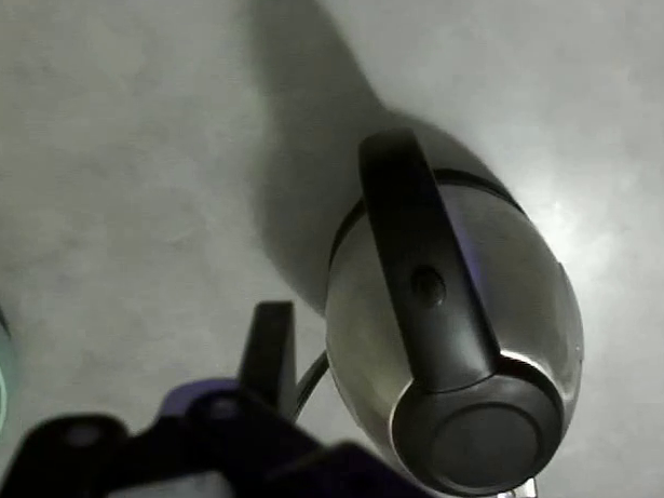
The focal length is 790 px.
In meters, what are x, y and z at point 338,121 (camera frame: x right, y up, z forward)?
(0.005, 0.090, 0.561)

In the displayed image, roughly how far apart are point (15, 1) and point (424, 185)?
346 millimetres

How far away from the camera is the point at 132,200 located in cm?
58.7

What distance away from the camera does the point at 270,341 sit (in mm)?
140

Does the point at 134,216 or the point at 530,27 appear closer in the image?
the point at 530,27

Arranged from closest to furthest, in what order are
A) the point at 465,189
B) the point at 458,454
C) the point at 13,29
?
the point at 458,454 → the point at 465,189 → the point at 13,29

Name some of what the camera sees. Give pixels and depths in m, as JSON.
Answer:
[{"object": "button", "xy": [429, 284], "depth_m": 0.350}]

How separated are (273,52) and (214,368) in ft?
0.818

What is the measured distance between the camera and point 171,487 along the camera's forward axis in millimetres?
113

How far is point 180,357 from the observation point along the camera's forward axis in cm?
62.6

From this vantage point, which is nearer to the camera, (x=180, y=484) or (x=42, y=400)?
(x=180, y=484)

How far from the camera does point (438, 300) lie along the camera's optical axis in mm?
350

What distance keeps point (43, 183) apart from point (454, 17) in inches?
12.43

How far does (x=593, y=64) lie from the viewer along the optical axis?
1.772 ft

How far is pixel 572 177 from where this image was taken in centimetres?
56.7

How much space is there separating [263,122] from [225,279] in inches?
4.87

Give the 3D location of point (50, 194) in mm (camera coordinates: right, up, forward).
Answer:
(-205, 40, 588)

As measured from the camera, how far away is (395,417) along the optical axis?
38.4 cm
